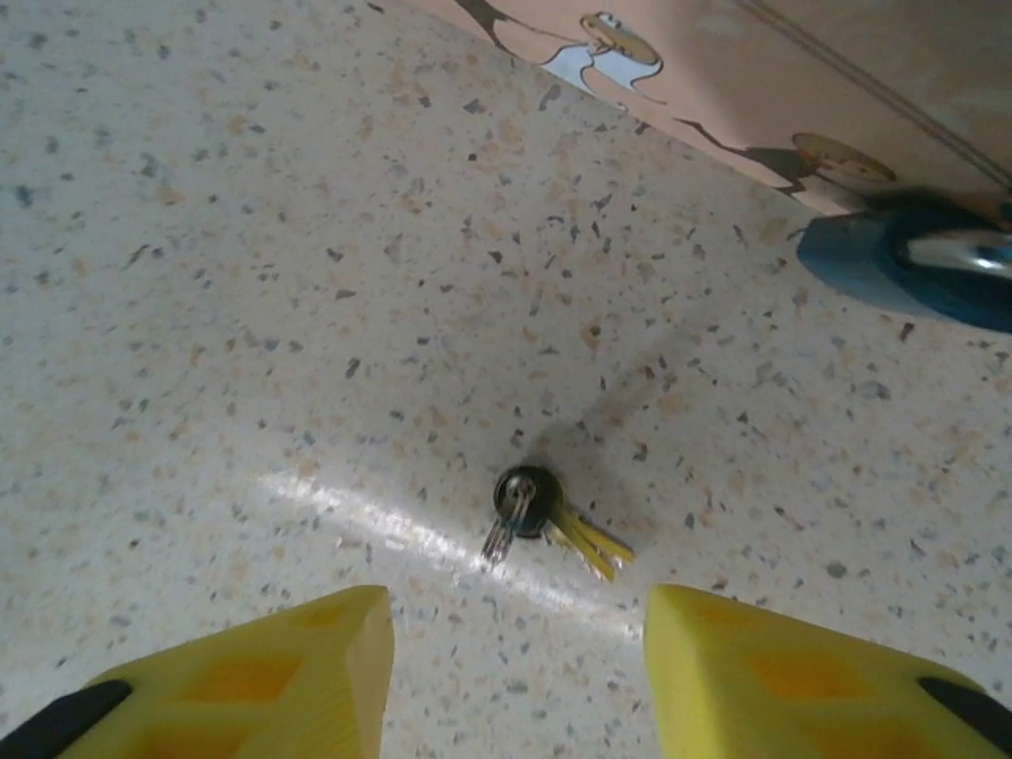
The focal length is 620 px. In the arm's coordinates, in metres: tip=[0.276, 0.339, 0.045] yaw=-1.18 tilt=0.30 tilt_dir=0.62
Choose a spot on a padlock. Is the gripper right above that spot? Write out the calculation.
Padlock: at (910, 261)
Going straight down, the gripper lands at: (527, 539)
Gap right in the image: about 0.048 m
Gap up in the image: about 0.052 m
Image right, in the arm's axes = (cos(yaw), sin(yaw)) = (cos(-1.18), sin(-1.18)) = (0.381, -0.925)
Image up, in the arm's axes = (-sin(yaw), cos(yaw)) = (0.925, 0.381)
Move = gap right * image right + gap up * image up = 0.048 * (0.381, -0.925) + 0.052 * (0.925, 0.381) = (0.066, -0.025) m
Goal = tip + move = (0.276, 0.339) + (0.066, -0.025) = (0.342, 0.314) m
Length of the move = sqrt(0.066^2 + (-0.025)^2) = 0.071 m
Lined up (within 0.02 m)? 0.071 >= 0.02, so no
